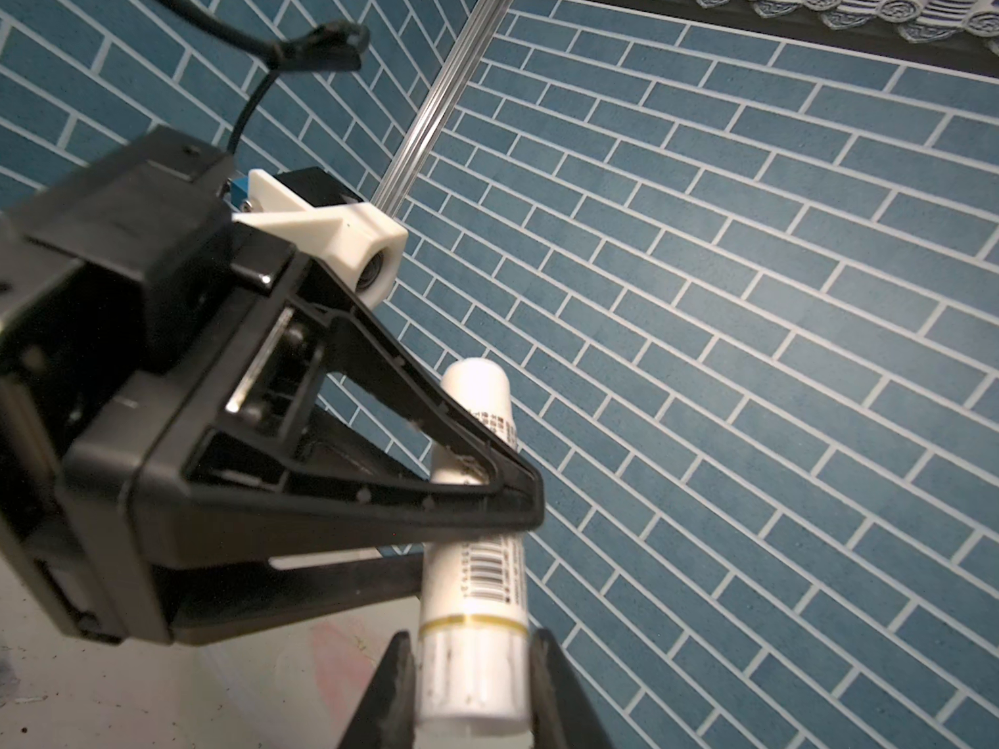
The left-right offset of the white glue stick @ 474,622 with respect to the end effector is 0.003 m right.
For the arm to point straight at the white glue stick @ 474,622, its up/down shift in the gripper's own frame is 0.009 m up.
